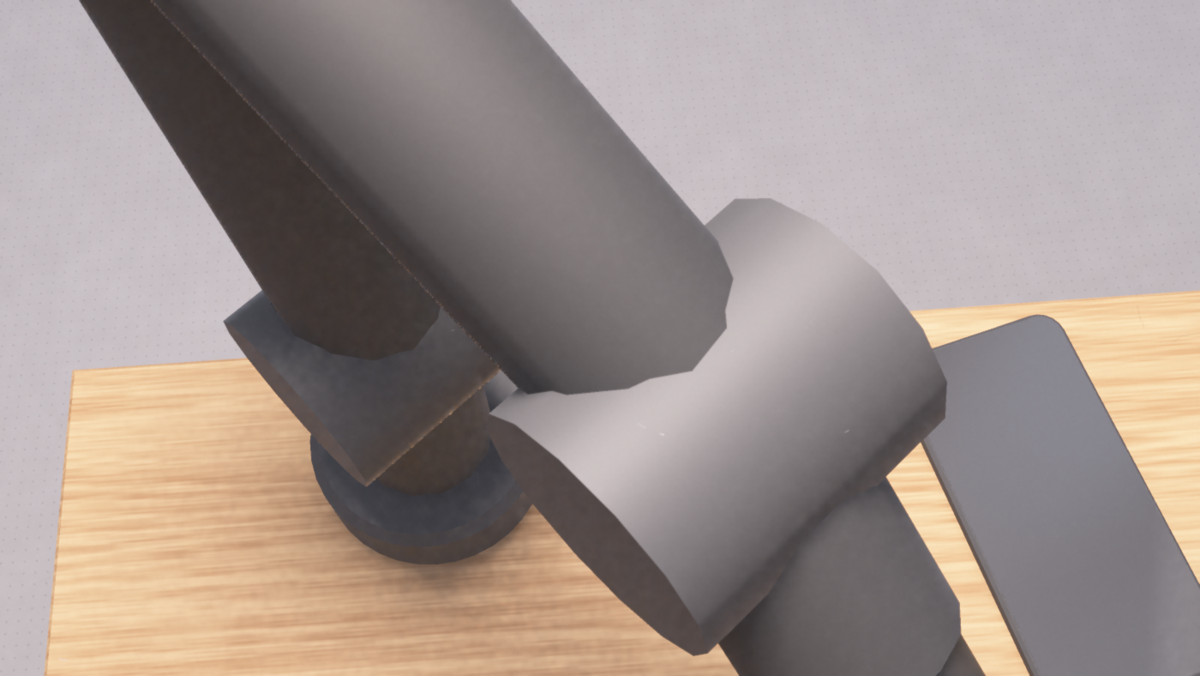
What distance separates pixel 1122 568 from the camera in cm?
55.2

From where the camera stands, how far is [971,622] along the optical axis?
0.55 meters

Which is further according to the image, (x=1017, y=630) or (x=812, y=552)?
(x=1017, y=630)

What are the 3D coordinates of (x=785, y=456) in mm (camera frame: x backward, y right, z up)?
(-283, 38, -24)

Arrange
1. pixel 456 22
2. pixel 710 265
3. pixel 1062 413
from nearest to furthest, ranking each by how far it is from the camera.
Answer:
1. pixel 456 22
2. pixel 710 265
3. pixel 1062 413

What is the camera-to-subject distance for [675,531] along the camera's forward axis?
0.28m

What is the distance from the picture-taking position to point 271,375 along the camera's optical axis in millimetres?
448

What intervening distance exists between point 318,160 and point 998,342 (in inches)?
15.39

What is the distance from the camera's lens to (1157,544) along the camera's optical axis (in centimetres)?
55.6

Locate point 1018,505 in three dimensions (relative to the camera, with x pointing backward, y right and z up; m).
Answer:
(-0.564, 0.171, -0.068)

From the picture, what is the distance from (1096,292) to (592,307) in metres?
1.28

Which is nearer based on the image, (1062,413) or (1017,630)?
(1017,630)

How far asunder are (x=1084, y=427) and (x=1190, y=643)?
94 millimetres

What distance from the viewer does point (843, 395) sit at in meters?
0.29

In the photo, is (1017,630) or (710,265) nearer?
(710,265)

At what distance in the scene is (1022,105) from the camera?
1.54 metres

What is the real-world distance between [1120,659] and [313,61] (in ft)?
1.37

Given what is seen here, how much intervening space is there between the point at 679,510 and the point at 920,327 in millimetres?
66

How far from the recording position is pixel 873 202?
4.892ft

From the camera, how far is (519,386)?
30.0 cm

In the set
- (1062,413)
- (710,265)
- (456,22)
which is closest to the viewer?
(456,22)

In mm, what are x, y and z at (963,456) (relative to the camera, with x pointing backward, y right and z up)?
(-573, 150, -49)

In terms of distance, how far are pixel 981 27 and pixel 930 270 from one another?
0.32 metres
